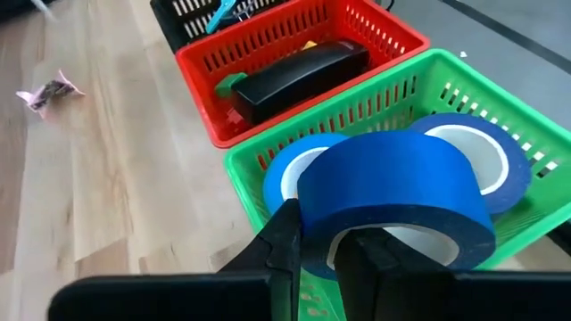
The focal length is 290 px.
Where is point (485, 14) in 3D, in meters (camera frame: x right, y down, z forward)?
(0.772, -0.578, 1.136)

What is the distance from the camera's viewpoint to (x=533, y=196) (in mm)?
155

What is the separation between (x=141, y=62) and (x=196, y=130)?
0.460 feet

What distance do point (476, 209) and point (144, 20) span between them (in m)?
0.433

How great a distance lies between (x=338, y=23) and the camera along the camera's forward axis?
0.257 m

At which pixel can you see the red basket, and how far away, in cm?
(210, 53), 23.2 cm

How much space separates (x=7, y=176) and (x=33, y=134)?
5.0 centimetres

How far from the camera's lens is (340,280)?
0.290ft

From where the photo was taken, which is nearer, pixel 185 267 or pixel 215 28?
pixel 185 267

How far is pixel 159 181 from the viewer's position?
23.0 cm

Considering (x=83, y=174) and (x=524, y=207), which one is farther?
(x=83, y=174)

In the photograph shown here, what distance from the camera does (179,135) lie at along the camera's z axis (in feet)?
0.835

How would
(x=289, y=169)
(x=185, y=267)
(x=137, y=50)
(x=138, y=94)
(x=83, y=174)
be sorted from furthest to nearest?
(x=137, y=50) → (x=138, y=94) → (x=83, y=174) → (x=185, y=267) → (x=289, y=169)

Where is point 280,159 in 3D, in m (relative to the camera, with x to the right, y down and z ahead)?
(-0.005, -0.001, 0.159)

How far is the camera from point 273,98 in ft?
0.599

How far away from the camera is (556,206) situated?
14.0 cm

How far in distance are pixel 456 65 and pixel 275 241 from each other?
0.533ft

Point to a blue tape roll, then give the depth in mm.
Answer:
[397, 192], 75 mm

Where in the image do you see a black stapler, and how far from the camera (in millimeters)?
(299, 71), 195 millimeters

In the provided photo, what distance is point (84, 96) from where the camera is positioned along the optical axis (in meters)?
0.308

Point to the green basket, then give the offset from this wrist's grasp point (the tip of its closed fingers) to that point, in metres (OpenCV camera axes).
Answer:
(241, 165), offset (-0.038, -0.016, 0.055)
